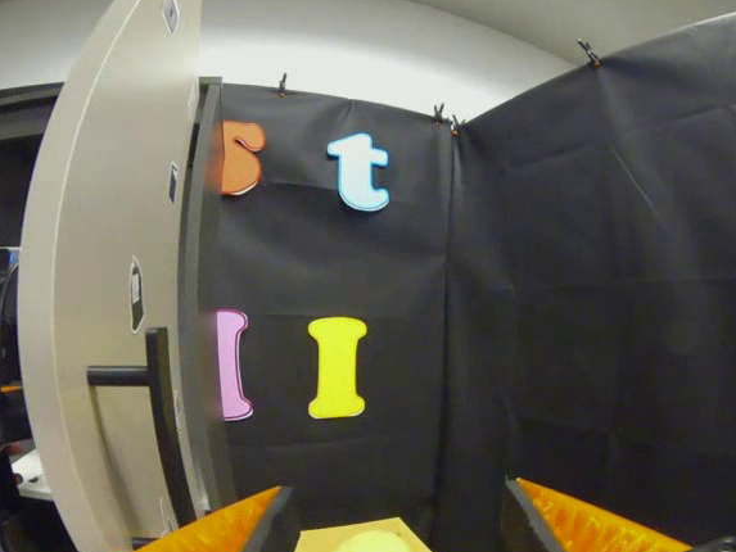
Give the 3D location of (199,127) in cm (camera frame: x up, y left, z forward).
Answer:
(18.6, 18.5, 39.7)

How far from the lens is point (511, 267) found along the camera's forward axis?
83.5 centimetres

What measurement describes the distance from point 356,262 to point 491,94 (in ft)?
3.083

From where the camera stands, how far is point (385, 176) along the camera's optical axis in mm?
1014

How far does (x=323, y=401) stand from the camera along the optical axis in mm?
885

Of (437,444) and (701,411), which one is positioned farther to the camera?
(437,444)

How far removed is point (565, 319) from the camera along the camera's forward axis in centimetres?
68.3

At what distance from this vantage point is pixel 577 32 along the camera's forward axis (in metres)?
1.390

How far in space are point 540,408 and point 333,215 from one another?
662 mm

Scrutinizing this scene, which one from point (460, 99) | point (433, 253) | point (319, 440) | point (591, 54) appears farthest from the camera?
point (460, 99)

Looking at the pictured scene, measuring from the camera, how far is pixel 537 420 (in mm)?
711

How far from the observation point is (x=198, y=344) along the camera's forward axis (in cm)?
36.6

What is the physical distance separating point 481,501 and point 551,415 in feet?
1.152

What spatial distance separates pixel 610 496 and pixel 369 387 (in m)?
0.598

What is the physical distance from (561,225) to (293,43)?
1.009 m

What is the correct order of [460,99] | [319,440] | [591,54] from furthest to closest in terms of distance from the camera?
[460,99]
[319,440]
[591,54]

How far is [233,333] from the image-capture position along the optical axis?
2.741ft

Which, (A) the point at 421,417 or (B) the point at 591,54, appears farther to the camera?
(A) the point at 421,417

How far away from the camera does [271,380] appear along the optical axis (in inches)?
33.56

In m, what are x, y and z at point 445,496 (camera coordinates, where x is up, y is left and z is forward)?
(-0.661, -0.199, 0.927)

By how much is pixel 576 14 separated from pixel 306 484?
2.210 m

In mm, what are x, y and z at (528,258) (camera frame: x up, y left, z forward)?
(44, -327, 790)

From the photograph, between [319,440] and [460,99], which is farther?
[460,99]
